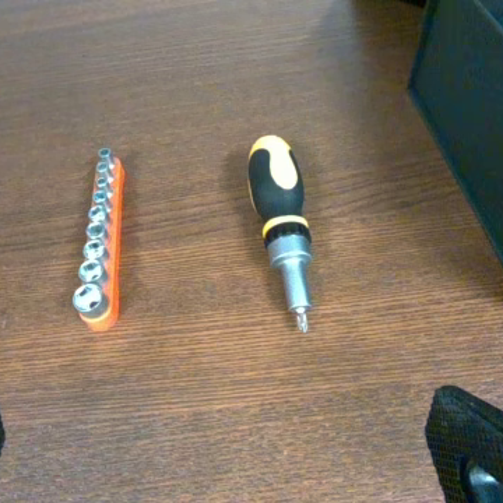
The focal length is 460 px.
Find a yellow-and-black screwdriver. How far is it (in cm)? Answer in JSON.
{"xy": [274, 172], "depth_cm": 24.9}
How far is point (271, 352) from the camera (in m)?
0.222
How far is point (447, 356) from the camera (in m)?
0.210
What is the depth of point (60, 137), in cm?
33.6
